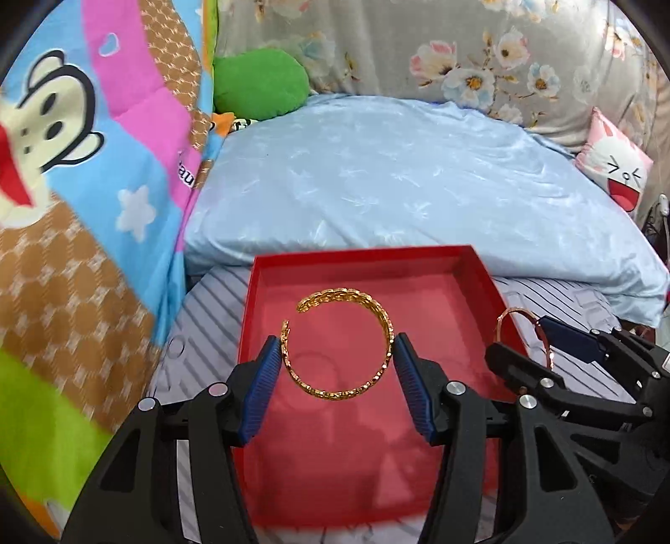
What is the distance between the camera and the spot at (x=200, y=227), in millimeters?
306 mm
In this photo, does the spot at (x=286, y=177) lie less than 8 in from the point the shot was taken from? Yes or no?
No
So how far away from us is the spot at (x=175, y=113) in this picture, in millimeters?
279 mm
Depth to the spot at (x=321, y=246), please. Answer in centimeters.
28.6 cm
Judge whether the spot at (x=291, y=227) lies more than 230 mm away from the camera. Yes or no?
Yes
